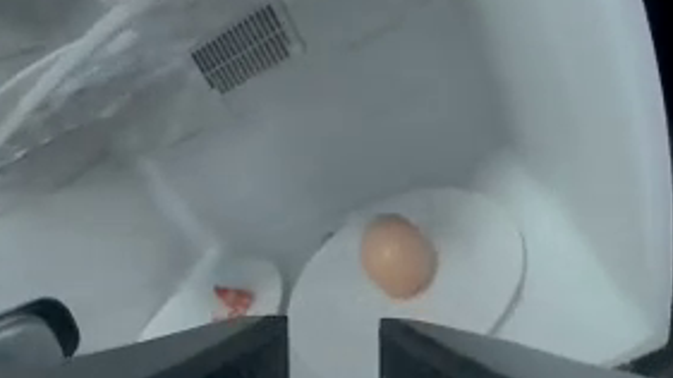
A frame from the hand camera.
- the egg seen at <396, 252> aperture needed: 5cm
